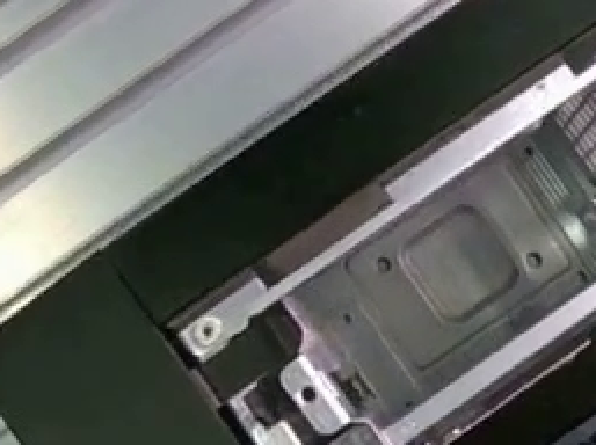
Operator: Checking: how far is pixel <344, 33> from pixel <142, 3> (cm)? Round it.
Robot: 8
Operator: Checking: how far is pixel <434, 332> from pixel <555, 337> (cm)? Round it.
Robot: 15
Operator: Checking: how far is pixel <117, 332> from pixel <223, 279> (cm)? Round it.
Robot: 2
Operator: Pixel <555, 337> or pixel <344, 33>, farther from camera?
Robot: pixel <344, 33>
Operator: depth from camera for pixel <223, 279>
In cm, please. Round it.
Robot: 18
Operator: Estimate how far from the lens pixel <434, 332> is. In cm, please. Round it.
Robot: 34
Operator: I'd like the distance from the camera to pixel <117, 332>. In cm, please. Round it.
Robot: 18
